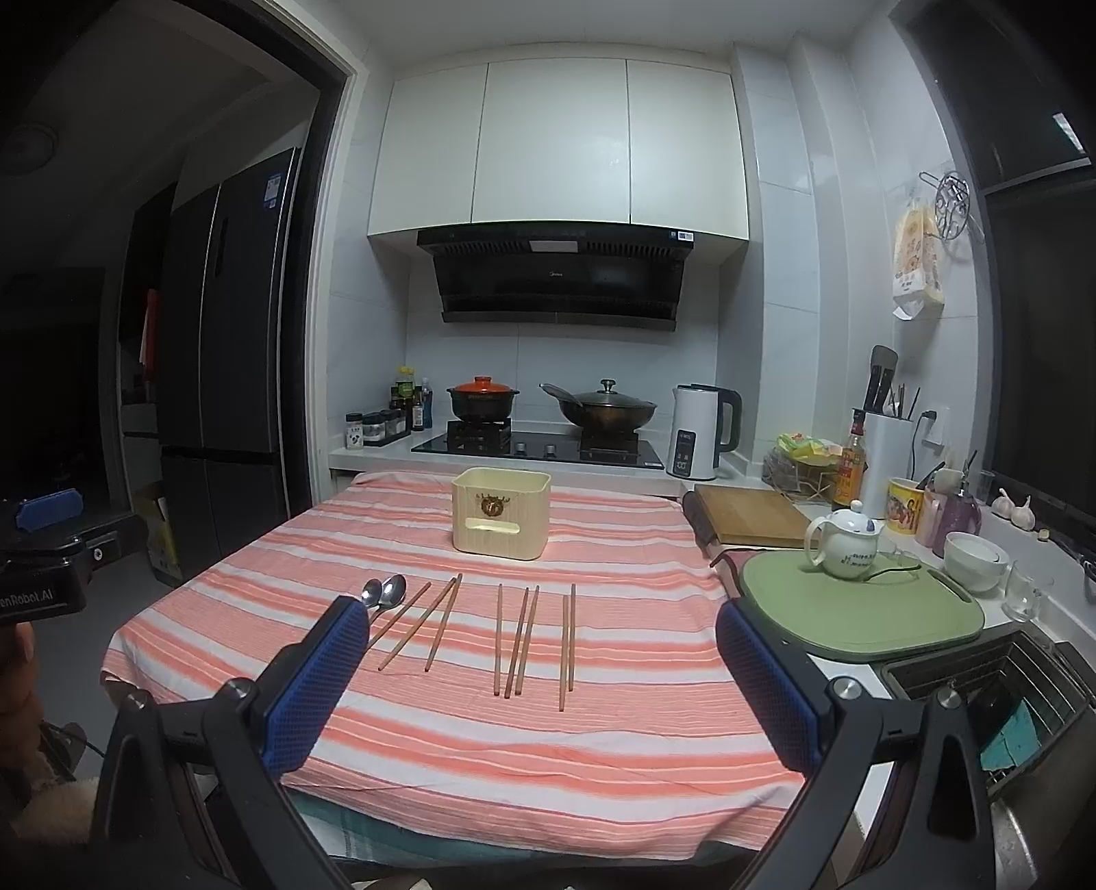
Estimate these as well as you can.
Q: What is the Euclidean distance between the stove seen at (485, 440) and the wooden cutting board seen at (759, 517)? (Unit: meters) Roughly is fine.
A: Roughly 0.90 metres
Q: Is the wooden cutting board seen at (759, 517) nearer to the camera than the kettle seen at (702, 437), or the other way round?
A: The wooden cutting board
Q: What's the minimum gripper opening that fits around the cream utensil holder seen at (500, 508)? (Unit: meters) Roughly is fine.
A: Roughly 0.17 metres
